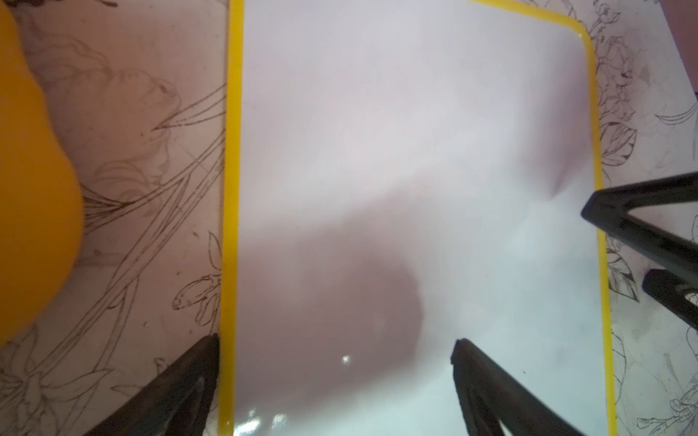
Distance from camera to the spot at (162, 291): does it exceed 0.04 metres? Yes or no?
yes
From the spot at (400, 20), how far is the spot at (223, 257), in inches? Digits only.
5.0
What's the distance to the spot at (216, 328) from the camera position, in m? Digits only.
0.094
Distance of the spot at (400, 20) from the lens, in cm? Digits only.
11.7
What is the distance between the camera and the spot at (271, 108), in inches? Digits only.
4.0
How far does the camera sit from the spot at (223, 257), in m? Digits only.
0.095
